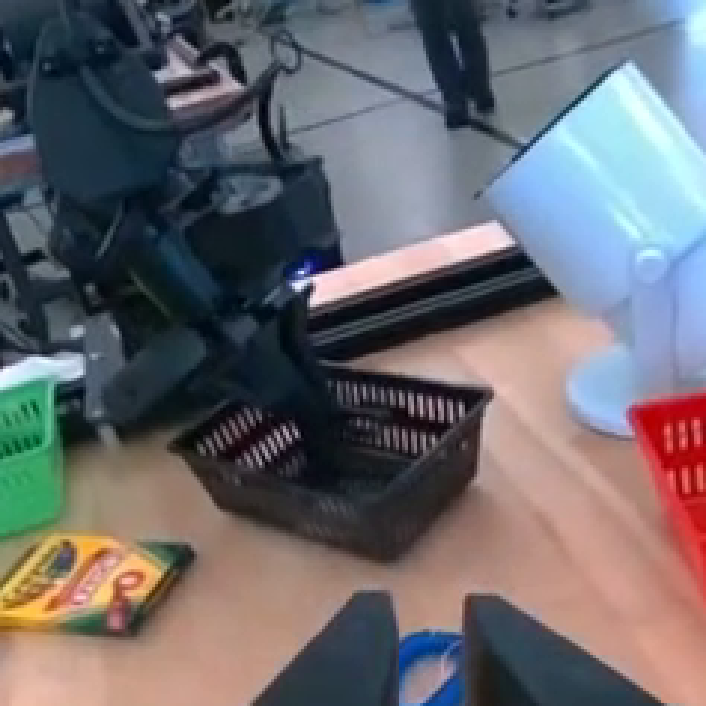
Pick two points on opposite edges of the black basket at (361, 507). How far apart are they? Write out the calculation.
Actual size ≈ 17.0 cm
Edge pixels: (178, 438), (470, 479)
Apparent size = √((470 − 178)² + (479 − 438)²) = 295 px
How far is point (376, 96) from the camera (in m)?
4.932
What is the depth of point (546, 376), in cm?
63.4
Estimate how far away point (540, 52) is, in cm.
494.5
